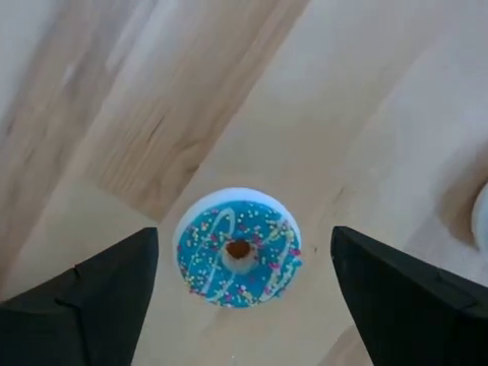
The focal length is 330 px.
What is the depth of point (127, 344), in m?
0.081
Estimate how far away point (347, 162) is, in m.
0.132
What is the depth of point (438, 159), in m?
0.132
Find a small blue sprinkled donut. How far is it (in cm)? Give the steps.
Pixel: (237, 240)
Edges: (179, 267), (296, 228)
Size in the image = sqrt((296 - 179)^2 + (267 - 228)^2) = 123 px
True size ≈ 4.6 cm
Distance from the camera = focal length * true size / size in the image = 330 * 4.6 / 123 = 12.3 cm
